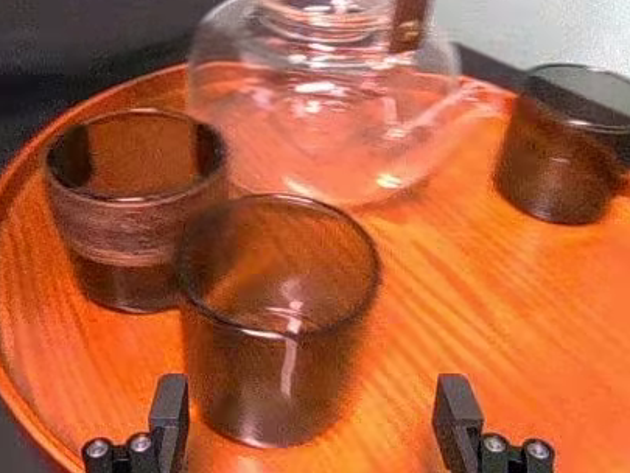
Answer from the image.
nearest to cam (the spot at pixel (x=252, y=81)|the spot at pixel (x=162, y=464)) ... The spot at pixel (x=162, y=464)
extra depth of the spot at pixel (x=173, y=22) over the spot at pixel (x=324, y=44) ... 8.7 inches
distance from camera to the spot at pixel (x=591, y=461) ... 8.5 inches
